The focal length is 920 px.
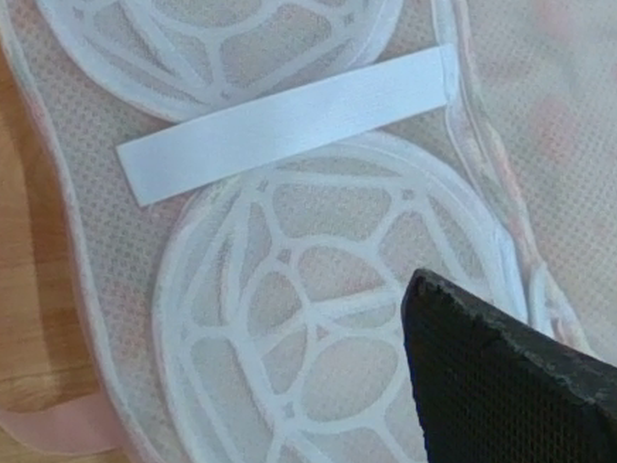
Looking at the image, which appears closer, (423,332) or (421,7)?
(423,332)

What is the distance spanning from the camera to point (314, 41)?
1.175 feet

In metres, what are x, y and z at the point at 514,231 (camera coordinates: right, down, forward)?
(0.079, -0.001, 0.386)

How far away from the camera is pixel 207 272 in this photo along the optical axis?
328 mm

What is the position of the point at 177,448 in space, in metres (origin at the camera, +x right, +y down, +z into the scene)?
(-0.044, 0.072, 0.308)

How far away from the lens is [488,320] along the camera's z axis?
4.85 inches

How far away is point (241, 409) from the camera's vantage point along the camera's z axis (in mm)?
328

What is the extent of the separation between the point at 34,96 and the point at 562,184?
8.80 inches

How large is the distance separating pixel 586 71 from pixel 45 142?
0.24 metres

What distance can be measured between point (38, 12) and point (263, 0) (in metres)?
0.10

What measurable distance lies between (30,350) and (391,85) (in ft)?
0.55

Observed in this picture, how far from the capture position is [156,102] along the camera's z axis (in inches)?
12.71

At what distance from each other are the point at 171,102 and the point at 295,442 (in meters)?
0.13

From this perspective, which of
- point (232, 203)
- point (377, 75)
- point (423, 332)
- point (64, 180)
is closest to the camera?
point (423, 332)

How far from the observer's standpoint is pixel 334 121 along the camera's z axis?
0.35 metres

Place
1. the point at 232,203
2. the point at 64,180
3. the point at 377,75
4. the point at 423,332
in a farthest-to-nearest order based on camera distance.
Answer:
the point at 377,75
the point at 232,203
the point at 64,180
the point at 423,332

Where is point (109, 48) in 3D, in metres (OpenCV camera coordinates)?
(-0.071, -0.065, 0.318)

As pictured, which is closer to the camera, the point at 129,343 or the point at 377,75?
the point at 129,343

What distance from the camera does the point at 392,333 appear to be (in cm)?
37.4

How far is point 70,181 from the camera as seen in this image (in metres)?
0.31

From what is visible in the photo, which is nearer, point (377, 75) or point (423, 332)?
point (423, 332)

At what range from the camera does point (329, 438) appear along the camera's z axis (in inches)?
13.78

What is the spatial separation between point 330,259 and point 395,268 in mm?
29
